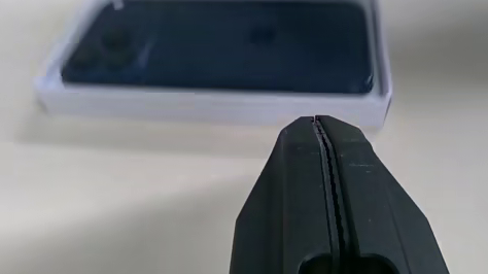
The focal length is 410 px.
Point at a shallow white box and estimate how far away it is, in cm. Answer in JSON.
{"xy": [214, 103], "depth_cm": 18.7}
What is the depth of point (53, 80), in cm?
19.6
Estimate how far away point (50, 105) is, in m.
0.192
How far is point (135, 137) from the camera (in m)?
0.182
